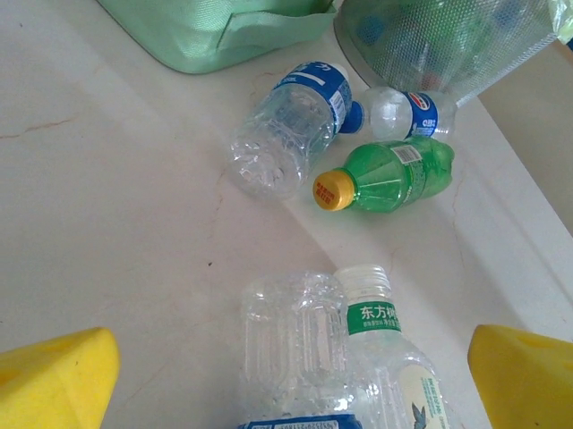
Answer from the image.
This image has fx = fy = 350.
If the photo were mistakenly rotated 180 degrees and then flipped top-to-bottom, which side of centre would the small bottle seen at column 382, row 176 be on, right or left?
A) left B) right
=> A) left
Lit by the same flash from equal distance, which of the small bottle seen at column 382, row 176 or the yellow cap seen at column 333, row 189 would block more of the light?
A) the yellow cap B) the small bottle
=> B) the small bottle
Which of the yellow cap seen at column 333, row 189 or the small bottle seen at column 382, row 176 would a compact lightbox less easily hold for photographing?
A) the yellow cap B) the small bottle
=> B) the small bottle
Imagine arms parked at each side of the frame. Which arm, left or right, would need to stretch less to reach the small bottle seen at column 382, row 176?
A) right B) left
=> A) right
